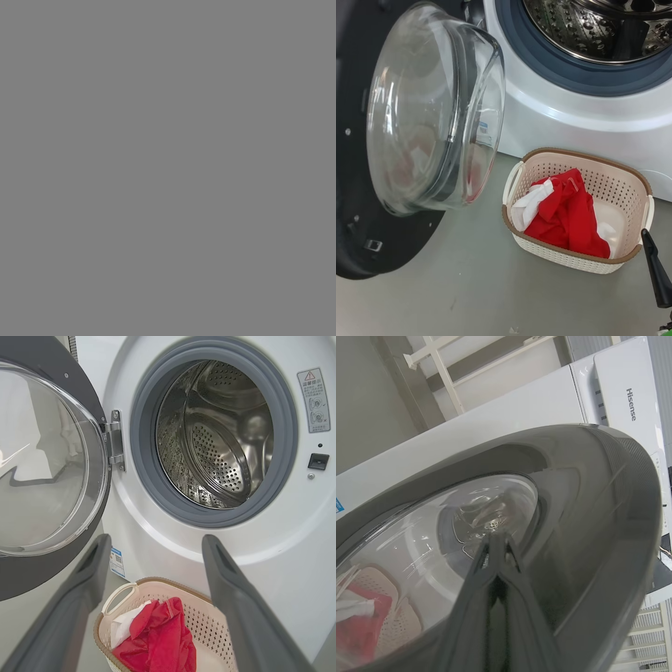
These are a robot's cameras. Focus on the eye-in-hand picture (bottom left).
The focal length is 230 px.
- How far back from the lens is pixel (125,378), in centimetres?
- 45.2 centimetres
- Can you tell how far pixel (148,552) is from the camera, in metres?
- 0.594 metres
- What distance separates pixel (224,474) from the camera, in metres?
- 0.768 metres
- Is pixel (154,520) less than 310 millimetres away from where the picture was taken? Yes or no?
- no
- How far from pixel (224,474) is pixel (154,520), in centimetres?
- 33.0 centimetres
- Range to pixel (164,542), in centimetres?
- 55.2 centimetres
